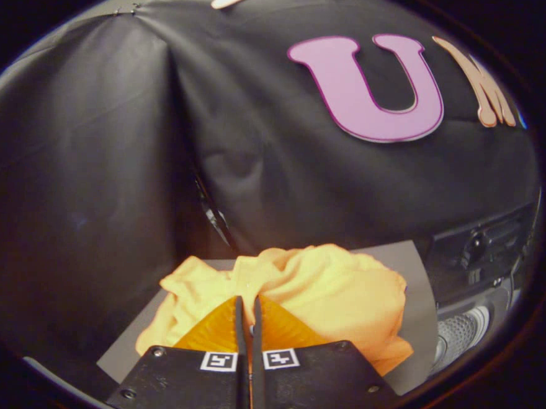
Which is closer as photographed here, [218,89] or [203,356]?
[203,356]

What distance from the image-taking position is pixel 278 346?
67mm

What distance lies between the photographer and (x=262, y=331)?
8.1cm

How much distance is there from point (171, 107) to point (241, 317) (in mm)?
492

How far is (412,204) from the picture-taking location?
16.21 inches

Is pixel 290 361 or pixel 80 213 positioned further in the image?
pixel 80 213

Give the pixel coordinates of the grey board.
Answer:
(416,294)

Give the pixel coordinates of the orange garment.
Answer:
(320, 294)

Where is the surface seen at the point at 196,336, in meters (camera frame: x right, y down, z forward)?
(-0.033, 0.069, 0.070)

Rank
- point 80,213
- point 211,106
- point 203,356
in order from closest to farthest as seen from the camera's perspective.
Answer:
point 203,356 < point 80,213 < point 211,106

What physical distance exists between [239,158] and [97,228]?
1.199ft

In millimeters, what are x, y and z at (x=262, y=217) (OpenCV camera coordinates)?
(-26, 40, 526)

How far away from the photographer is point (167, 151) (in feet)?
1.345

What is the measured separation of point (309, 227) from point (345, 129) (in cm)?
28.3

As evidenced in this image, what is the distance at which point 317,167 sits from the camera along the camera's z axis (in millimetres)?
432

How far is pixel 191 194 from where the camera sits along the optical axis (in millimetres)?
506

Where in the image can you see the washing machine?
[475,275]

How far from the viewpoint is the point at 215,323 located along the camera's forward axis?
0.085 m

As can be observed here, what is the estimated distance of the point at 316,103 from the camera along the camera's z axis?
1.159 feet

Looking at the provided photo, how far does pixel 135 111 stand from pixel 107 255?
0.366 m
